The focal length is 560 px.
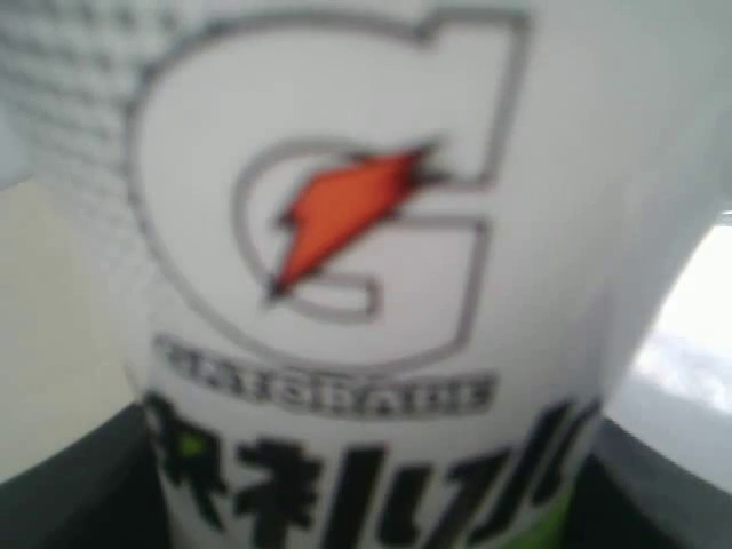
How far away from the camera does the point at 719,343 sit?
201mm

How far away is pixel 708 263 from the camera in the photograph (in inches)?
9.56

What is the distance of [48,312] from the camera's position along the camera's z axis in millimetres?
222

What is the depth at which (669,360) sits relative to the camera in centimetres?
19.4

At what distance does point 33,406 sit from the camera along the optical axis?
0.182 metres

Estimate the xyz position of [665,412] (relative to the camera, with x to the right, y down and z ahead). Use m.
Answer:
(0.093, 0.050, 0.176)

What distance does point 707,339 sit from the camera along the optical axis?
0.203 metres

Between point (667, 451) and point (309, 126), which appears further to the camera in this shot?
point (667, 451)

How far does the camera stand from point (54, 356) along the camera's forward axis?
20.1 cm

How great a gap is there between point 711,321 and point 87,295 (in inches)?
9.56

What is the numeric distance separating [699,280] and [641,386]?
7.4 cm

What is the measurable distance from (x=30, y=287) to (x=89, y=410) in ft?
0.278

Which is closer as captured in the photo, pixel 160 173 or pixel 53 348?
pixel 160 173

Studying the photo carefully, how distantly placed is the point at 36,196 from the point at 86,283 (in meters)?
0.100

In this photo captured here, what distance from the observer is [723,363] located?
0.634ft

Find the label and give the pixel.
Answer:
(344, 263)

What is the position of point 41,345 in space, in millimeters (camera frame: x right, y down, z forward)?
(-117, 35, 206)
